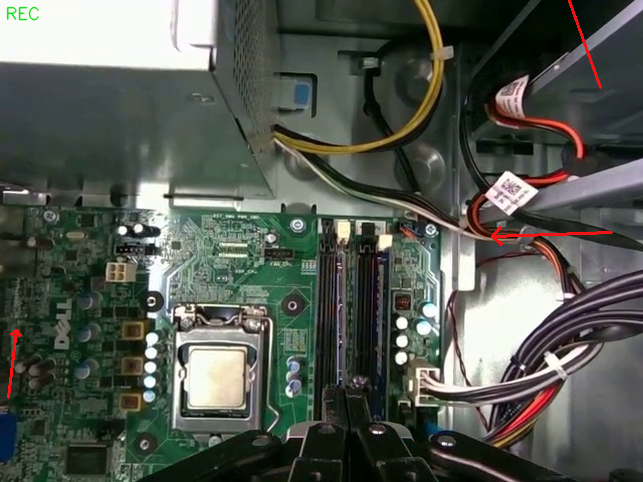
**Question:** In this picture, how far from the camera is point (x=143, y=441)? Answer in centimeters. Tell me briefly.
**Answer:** About 20.7 centimetres from the camera.

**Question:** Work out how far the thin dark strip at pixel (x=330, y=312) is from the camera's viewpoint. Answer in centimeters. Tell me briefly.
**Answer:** Depth: 21.0 centimetres.

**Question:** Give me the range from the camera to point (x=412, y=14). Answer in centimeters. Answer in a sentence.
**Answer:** I'd say 21.1 centimetres.

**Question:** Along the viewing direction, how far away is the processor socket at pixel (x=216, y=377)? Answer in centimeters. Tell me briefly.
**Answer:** Approximately 20.5 centimetres.

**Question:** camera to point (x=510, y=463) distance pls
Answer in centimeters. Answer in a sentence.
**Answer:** I'd estimate 9.2 centimetres.

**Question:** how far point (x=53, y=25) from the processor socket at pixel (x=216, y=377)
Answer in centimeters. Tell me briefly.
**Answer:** 17.0 centimetres or so.

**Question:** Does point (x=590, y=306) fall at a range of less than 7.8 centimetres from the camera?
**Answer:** No.

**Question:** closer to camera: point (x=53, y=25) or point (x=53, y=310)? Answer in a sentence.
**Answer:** Point (x=53, y=25) is the nearer one.

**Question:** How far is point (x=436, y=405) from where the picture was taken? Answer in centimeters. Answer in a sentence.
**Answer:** The camera is 18.9 centimetres from point (x=436, y=405).

